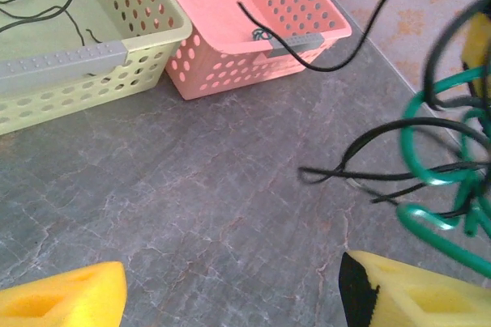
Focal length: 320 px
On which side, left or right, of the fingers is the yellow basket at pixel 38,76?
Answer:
Left.
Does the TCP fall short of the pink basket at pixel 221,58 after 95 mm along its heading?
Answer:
Yes.
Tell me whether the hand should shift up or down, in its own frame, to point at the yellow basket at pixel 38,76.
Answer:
Up.
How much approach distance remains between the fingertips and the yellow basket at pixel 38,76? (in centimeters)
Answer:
11.0 cm.
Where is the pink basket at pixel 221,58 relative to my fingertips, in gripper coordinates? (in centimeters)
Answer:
Left by 1.0 cm, then up by 2.5 cm, then forward by 20.7 cm.
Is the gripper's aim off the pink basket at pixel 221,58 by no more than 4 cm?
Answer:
Yes.
